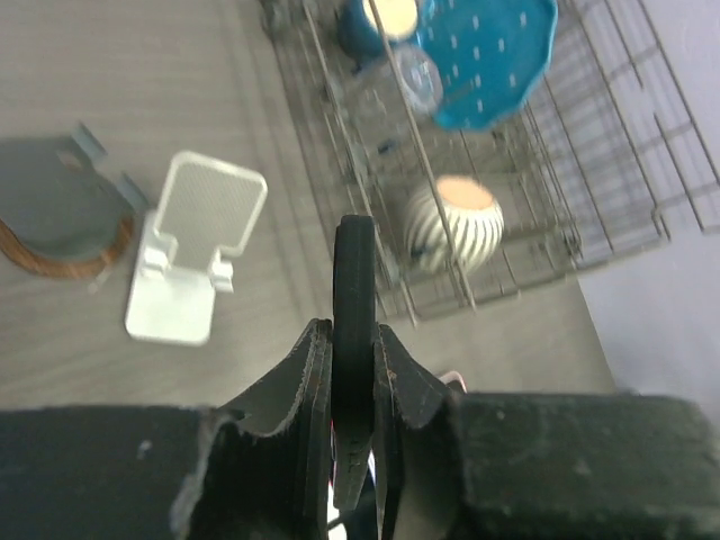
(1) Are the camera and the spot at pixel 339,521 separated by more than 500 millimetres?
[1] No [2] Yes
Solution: 1
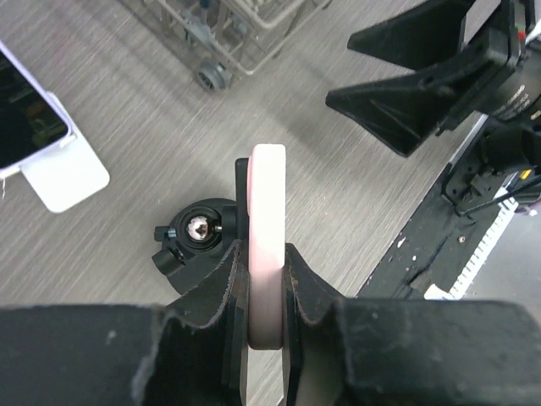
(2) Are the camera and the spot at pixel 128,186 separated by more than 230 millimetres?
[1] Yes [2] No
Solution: 1
